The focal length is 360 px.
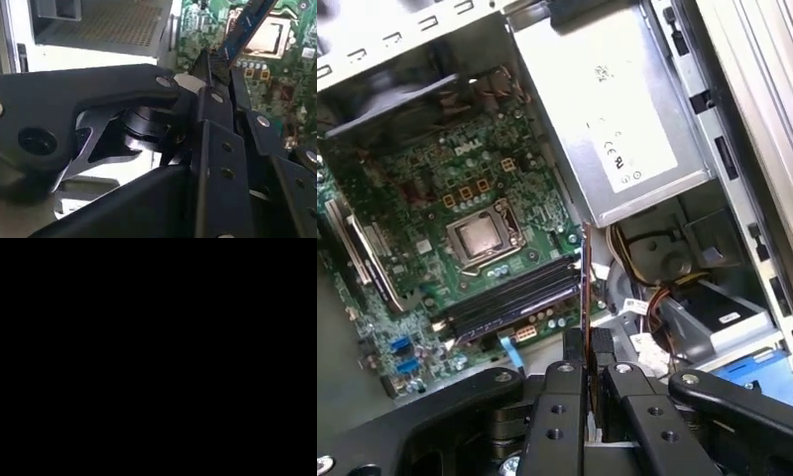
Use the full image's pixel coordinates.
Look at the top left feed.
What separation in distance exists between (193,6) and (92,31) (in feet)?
0.423

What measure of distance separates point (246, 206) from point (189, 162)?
2.6 cm

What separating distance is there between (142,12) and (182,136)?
0.238 metres

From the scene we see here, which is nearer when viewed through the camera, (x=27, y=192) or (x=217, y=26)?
(x=27, y=192)

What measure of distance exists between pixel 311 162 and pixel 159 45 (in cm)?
18.3

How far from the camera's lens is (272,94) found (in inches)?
16.24

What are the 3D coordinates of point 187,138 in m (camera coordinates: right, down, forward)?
(0.009, 0.005, 0.104)

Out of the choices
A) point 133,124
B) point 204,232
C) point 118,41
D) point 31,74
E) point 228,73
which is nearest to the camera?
point 204,232

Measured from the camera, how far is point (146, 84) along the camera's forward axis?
0.108 m

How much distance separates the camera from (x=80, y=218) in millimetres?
67

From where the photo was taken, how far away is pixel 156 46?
0.861 feet

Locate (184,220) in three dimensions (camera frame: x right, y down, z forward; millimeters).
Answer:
(5, 20, 74)

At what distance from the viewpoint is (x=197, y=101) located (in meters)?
0.117

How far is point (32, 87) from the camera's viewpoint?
0.084 meters

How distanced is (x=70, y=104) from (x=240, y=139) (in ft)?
0.147

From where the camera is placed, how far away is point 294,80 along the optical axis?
39.9cm

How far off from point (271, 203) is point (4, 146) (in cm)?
6.0

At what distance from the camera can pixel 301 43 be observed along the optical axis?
0.373 meters

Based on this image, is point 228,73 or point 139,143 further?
point 228,73

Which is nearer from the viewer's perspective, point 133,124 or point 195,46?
point 133,124

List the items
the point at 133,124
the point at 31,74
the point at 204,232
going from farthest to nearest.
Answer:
1. the point at 133,124
2. the point at 31,74
3. the point at 204,232

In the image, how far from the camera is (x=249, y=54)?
0.382 metres

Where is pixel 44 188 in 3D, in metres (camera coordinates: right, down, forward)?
(-0.021, 0.013, 0.071)
